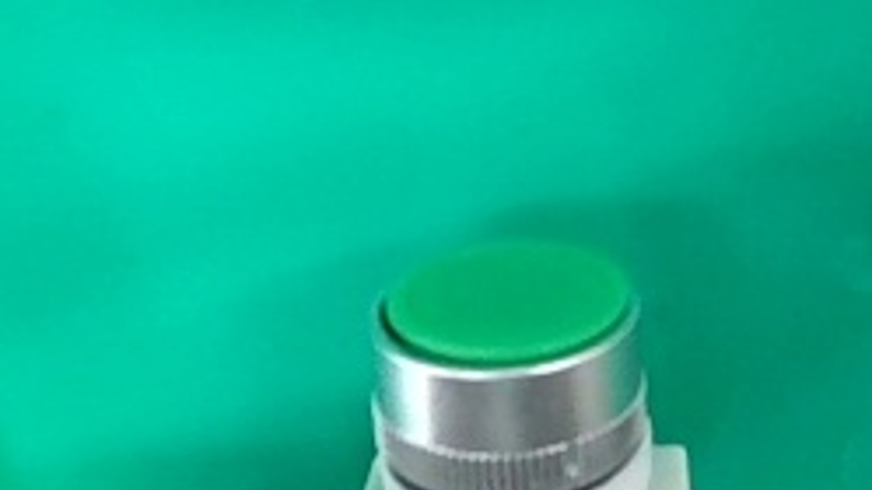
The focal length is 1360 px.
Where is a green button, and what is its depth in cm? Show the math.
Location: (520, 299)
Opposite edges: (386, 304), (628, 304)
Size in pixels = 628 − 386 = 242 px
True size ≈ 2.4 cm
Distance from the camera = focal length × true size / size in pixels = 1360 × 2.4 / 242 = 13.5 cm
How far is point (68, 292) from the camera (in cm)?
16.0
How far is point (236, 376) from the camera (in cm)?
16.6
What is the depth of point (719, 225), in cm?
16.2
